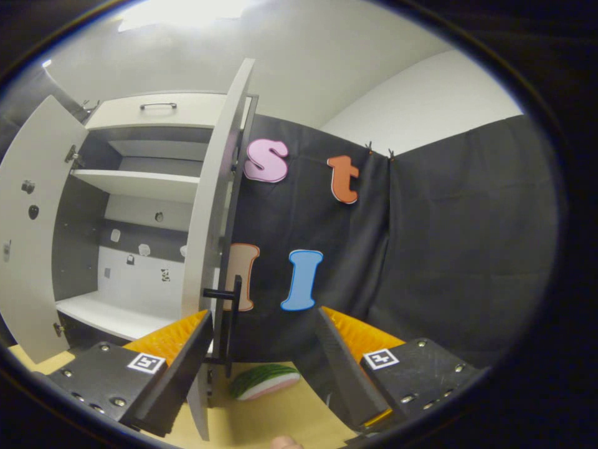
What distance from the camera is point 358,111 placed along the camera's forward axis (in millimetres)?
1593

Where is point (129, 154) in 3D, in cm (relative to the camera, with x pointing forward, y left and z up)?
(52.5, 64.0, 32.7)

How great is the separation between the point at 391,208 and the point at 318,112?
5.408 ft

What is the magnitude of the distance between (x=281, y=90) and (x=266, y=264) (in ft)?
6.174

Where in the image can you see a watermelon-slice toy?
(263, 381)

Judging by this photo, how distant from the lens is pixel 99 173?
31.4cm

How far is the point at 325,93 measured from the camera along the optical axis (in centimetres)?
159.6

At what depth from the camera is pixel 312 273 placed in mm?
852

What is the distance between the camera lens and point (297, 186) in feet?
2.808

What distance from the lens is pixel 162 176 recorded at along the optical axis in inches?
13.84

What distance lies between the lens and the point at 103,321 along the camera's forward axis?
0.980 ft

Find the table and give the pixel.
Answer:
[291, 411]

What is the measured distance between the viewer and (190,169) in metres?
0.656

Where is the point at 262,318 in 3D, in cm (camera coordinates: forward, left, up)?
(77.7, 14.3, -47.2)

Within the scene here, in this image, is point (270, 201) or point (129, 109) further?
point (270, 201)

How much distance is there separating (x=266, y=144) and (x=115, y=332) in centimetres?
99.5

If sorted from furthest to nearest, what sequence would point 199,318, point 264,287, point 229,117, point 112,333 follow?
point 264,287 > point 112,333 > point 229,117 > point 199,318

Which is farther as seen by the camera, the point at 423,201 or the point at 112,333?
the point at 423,201

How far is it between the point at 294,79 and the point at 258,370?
7.867 ft
